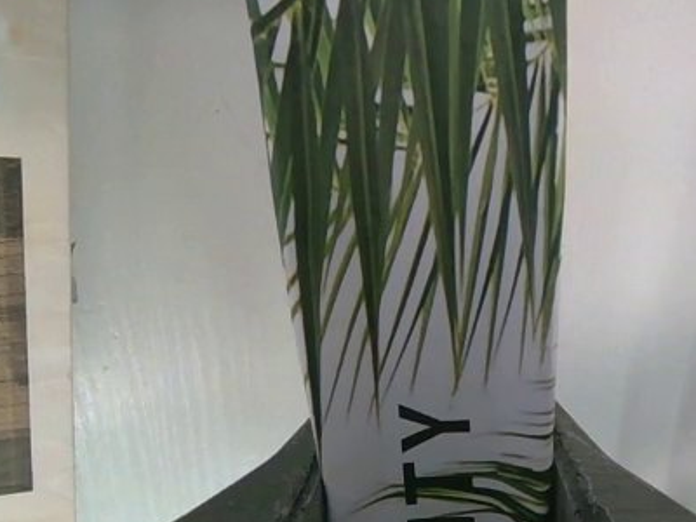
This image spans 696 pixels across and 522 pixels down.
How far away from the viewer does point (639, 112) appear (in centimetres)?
32.4

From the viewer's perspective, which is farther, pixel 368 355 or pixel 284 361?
pixel 284 361

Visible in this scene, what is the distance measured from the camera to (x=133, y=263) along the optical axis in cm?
25.5

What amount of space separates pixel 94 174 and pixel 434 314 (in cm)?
17.5

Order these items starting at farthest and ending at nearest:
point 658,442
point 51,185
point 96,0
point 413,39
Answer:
point 658,442 → point 96,0 → point 51,185 → point 413,39

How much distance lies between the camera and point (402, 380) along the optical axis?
0.097 metres

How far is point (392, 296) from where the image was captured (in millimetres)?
96

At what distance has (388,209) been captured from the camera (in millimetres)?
94

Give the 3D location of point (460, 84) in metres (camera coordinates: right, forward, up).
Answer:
(0.014, 0.091, 0.021)

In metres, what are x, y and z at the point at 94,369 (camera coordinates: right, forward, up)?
(-0.083, 0.259, -0.037)

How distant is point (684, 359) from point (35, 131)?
1.083ft

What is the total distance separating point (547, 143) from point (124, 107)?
0.585 feet

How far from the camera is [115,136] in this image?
24.3cm

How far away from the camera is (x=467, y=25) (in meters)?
0.090

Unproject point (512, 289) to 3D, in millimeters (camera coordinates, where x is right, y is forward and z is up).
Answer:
(21, 95, -4)

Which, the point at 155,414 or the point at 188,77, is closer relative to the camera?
the point at 188,77

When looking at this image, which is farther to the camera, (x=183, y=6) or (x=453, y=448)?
(x=183, y=6)

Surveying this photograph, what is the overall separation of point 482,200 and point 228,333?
194 millimetres

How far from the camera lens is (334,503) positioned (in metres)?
0.100

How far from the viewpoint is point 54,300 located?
8.28 inches

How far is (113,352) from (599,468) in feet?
0.648

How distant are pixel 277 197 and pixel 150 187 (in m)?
0.165

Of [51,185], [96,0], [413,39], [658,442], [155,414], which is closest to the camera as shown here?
[413,39]
